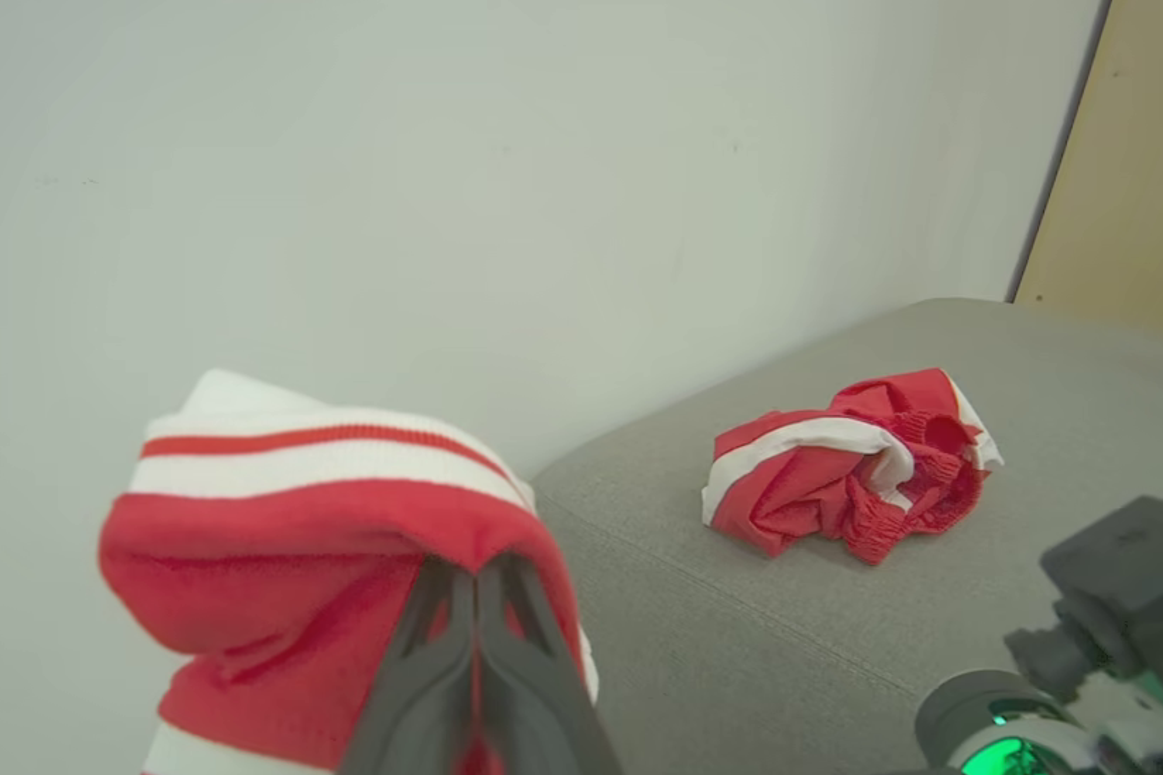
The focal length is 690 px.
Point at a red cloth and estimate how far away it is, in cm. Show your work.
Position in the image: (860, 472)
Endpoints: (709, 526), (987, 433)
Size in the image = sqrt((987 - 709)**2 + (526 - 433)**2) = 293 px
True size ~ 21.0 cm
Depth = focal length * true size / size in the image = 690 * 21.0 / 293 = 49.5 cm
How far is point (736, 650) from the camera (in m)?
0.484
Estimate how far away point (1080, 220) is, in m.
1.524
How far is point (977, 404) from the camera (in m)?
0.733
